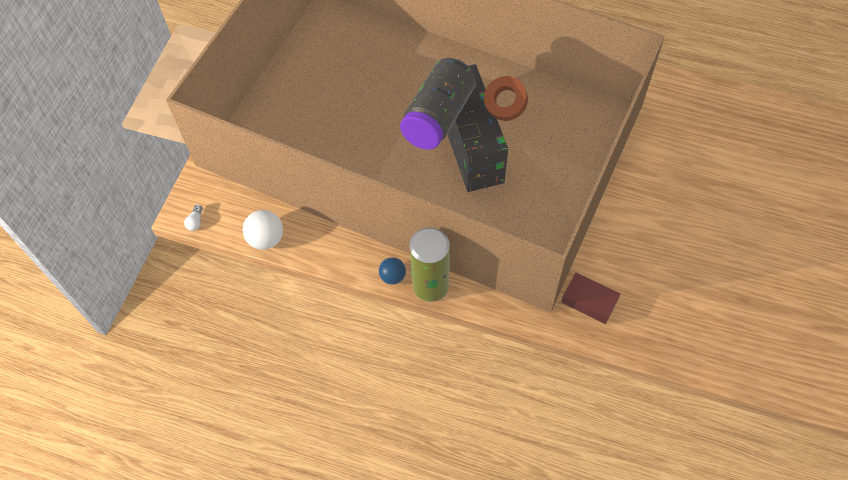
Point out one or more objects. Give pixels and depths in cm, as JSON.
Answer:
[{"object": "jar", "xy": [438, 103], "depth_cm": 124.0}, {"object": "box", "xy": [478, 142], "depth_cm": 129.8}]

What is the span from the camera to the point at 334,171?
121.0cm

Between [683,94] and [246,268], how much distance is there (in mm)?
1071

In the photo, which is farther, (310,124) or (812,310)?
(310,124)

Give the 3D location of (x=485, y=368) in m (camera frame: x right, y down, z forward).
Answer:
(0.133, 0.278, 1.932)

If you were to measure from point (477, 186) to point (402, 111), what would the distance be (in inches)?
7.50

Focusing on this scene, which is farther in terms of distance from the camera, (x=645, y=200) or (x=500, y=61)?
(x=500, y=61)

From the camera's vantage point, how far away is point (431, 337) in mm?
1969

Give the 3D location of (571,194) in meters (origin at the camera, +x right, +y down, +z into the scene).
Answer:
(0.226, -0.070, 1.367)

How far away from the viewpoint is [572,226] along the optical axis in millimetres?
1340

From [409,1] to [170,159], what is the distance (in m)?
0.830

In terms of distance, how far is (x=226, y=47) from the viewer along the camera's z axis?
135.0cm

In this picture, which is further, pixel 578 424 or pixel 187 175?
pixel 578 424

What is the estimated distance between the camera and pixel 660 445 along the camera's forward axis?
1.846 m

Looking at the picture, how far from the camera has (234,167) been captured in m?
1.348

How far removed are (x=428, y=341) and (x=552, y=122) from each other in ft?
2.304

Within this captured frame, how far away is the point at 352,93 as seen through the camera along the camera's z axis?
1465 mm

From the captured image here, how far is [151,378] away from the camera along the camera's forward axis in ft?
6.357
